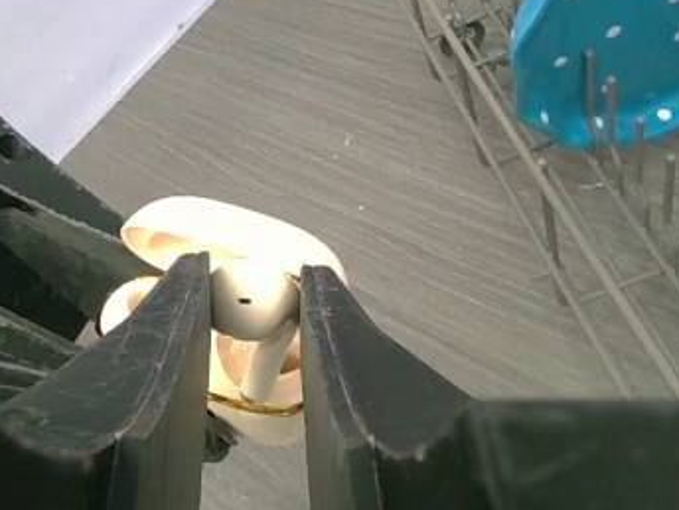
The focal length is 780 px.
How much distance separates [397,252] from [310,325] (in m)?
0.411

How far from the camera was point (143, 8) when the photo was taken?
0.768 meters

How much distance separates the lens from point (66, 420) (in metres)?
0.075

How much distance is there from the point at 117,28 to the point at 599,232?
514 mm

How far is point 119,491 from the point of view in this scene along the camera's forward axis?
63 mm

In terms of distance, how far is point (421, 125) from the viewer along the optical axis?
57.7 cm

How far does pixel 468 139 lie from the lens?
0.558m

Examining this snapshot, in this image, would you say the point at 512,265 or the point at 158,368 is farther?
the point at 512,265

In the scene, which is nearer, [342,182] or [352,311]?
[352,311]

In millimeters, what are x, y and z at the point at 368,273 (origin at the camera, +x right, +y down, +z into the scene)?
(18, 12, 522)

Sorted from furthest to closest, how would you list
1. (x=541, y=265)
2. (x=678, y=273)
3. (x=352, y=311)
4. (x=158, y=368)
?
(x=541, y=265), (x=678, y=273), (x=352, y=311), (x=158, y=368)

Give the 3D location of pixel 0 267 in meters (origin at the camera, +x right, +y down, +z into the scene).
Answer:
(-0.093, 0.004, 0.206)

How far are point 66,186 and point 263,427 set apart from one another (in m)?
0.077

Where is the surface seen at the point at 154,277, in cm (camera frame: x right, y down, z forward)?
(-4.2, 0.5, 17.3)

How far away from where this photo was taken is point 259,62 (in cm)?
67.1

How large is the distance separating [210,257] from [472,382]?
1.099ft

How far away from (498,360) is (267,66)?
0.339 meters

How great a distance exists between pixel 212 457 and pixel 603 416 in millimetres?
146

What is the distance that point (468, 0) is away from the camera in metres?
0.622

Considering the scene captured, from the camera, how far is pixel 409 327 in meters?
0.493

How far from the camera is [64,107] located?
74.7cm

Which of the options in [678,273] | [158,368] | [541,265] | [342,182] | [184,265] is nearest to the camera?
[158,368]
